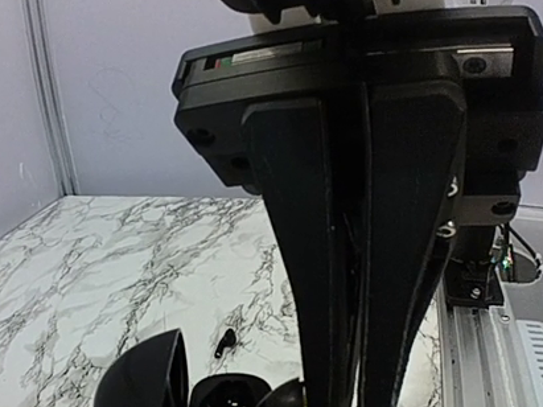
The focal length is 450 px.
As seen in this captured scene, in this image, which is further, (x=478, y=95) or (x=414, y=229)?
(x=478, y=95)

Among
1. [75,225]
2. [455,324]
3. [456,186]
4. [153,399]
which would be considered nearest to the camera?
[153,399]

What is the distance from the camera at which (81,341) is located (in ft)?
1.399

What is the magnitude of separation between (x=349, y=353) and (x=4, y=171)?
837mm

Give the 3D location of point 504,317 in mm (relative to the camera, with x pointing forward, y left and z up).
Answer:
(424, -251, -115)

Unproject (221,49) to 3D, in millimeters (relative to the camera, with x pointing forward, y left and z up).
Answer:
(120, 13, 43)

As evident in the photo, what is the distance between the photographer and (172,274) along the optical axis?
54.8 cm

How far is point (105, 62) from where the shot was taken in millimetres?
799

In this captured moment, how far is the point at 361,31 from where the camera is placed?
0.344 ft

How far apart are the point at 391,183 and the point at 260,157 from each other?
0.095 feet

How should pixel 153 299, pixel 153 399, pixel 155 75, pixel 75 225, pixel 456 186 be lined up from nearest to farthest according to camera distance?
pixel 153 399 → pixel 456 186 → pixel 153 299 → pixel 75 225 → pixel 155 75

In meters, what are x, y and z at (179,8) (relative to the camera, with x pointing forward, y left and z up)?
(0.722, 0.154, 0.344)

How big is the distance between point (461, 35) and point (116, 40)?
800 millimetres

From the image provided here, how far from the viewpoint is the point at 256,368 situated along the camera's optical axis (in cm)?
38.7

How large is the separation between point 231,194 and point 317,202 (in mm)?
738

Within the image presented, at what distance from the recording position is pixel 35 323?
1.509ft

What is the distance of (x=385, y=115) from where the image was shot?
0.293ft

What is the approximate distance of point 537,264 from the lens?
0.518 metres

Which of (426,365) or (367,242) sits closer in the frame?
(367,242)

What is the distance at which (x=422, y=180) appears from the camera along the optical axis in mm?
86

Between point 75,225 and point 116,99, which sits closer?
point 75,225

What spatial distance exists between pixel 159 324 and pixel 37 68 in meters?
0.654

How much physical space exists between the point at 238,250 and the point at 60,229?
1.095 feet
